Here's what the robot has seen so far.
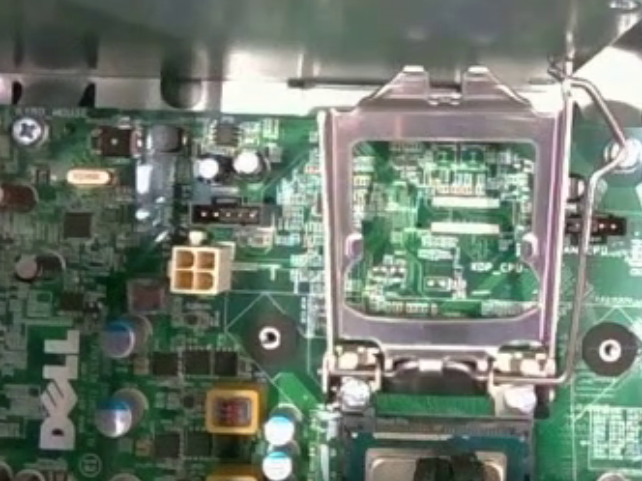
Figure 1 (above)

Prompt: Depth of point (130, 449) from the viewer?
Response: 0.180 m

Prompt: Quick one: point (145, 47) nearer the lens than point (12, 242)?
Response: yes

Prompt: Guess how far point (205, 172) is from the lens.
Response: 0.164 m

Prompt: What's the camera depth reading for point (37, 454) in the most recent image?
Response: 0.182 m

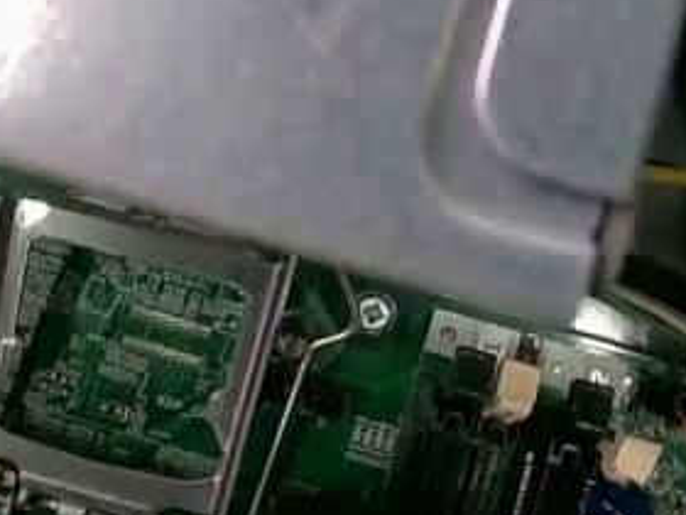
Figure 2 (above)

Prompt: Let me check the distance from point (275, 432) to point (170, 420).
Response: 0.020 m

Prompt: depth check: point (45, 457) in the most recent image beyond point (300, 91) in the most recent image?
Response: yes

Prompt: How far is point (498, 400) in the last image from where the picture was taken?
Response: 0.165 m

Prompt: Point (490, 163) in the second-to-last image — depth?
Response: 0.169 m

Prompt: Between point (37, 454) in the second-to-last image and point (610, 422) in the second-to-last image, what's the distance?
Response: 0.129 m

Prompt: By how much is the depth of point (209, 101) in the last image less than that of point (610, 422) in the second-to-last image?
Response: 0.133 m

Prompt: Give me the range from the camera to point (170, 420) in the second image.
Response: 0.180 m

